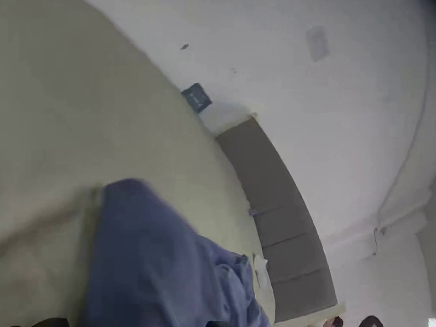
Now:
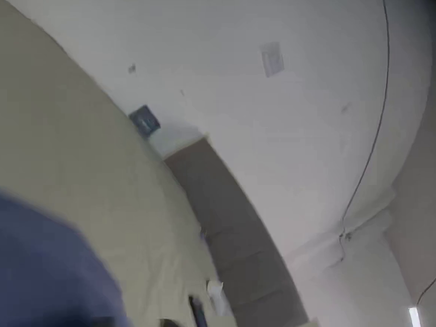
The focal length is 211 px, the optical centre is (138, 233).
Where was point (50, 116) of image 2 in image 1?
[142, 105]
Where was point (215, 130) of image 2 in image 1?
[263, 111]
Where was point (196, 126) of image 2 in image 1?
[244, 105]
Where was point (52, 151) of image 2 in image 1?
[153, 139]
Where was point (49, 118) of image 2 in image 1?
[141, 106]
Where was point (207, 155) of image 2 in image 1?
[255, 135]
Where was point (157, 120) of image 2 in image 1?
[208, 98]
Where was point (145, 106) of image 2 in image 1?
[197, 84]
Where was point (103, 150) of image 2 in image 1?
[178, 134]
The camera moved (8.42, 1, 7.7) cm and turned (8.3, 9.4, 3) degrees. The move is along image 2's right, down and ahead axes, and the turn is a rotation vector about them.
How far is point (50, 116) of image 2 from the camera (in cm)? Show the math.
Same point in image 1: (142, 105)
Lens distortion: too large to triangulate
Depth ~ 30.4 cm
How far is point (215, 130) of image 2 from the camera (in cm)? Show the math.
Same point in image 1: (263, 111)
Lens distortion: too large to triangulate
Depth ~ 123.9 cm
